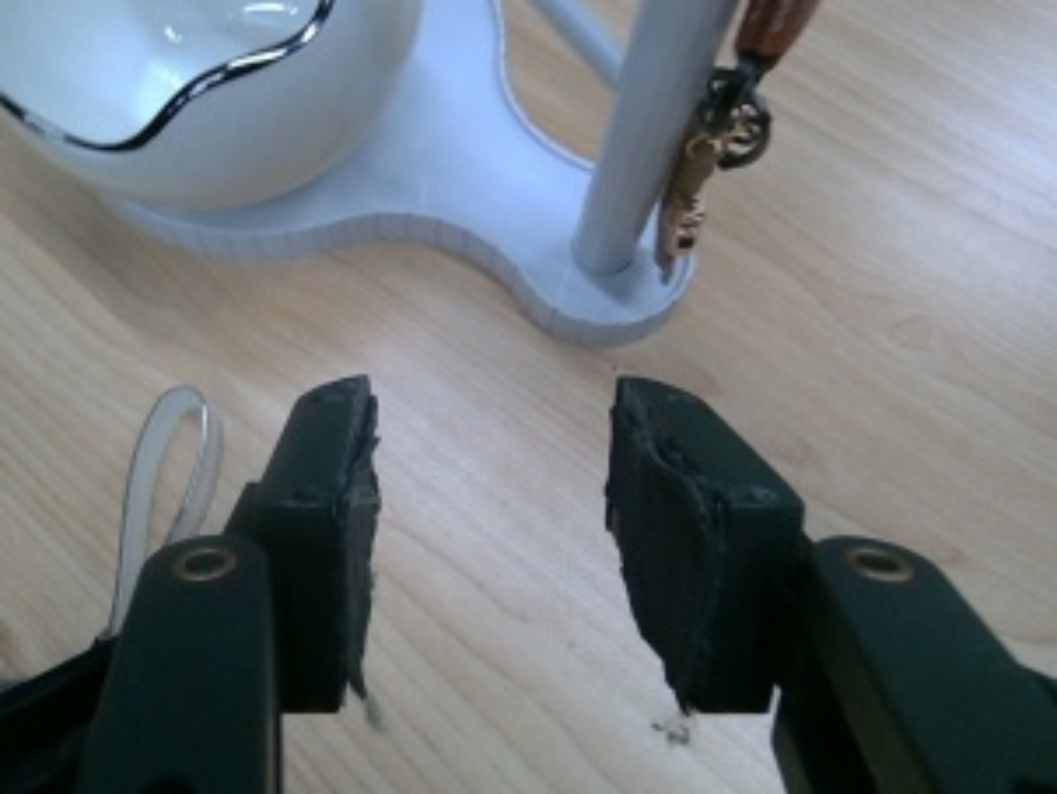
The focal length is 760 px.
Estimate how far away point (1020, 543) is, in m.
0.221
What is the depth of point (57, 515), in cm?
23.1
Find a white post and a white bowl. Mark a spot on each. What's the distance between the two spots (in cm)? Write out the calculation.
White post: pixel (649, 106), depth ~ 17.7 cm
White bowl: pixel (194, 89), depth ~ 17.8 cm
Offset across the image ~ 10.6 cm
Depth offset = 17.8 - 17.7 = 0.1 cm
Straight-line distance = sqrt(offset across the image**2 + depth offset**2) = sqrt(10.6**2 + 0.1**2) = 10.6 cm
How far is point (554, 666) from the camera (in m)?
0.212
